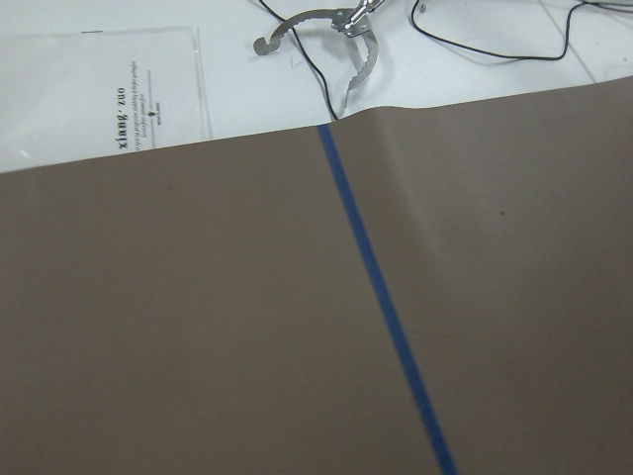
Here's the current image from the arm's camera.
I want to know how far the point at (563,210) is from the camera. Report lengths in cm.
Around 38.0 cm.
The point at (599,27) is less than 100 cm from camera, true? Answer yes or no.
Yes.
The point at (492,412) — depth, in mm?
Around 305 mm.
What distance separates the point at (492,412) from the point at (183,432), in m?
Around 0.200 m.
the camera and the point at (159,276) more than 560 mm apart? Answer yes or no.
No.
